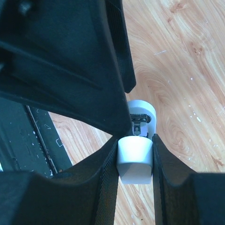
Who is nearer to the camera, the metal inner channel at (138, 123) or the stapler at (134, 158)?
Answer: the stapler
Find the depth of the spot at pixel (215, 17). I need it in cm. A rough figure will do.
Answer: about 34 centimeters
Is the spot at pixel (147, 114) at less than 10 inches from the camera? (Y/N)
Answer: Y
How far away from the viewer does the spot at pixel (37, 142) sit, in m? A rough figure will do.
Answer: about 0.34 meters
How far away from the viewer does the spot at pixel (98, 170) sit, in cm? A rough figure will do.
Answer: about 8 centimeters
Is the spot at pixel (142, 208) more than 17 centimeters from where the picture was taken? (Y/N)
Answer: Y
